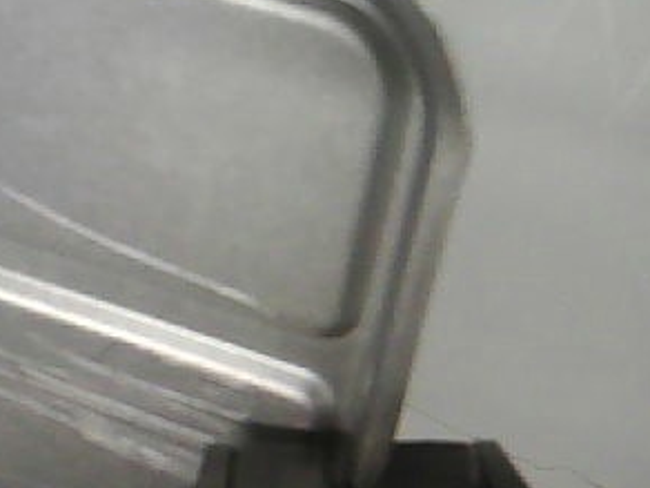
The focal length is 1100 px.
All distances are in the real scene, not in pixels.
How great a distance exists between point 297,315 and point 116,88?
0.031m

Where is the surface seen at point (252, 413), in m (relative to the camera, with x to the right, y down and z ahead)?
(-0.008, 0.018, 0.120)

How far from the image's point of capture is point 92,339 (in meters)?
0.131

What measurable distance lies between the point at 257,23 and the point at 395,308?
32 mm

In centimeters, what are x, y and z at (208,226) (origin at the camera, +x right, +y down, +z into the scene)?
(-1.3, -0.2, 11.9)

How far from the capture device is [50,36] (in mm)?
117

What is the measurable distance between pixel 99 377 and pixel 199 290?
0.020m

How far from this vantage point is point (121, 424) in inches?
5.20

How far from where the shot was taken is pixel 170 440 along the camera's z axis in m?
0.129

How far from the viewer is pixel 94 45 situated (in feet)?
0.379

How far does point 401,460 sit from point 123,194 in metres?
0.042

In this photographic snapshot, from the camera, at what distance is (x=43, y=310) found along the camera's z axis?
13.3 cm

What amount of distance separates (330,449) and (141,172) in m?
0.036

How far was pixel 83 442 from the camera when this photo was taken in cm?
13.6

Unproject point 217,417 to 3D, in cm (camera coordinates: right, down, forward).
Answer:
(-1.2, 2.0, 12.4)

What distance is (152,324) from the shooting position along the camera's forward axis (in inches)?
4.98

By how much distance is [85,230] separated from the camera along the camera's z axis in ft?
0.412
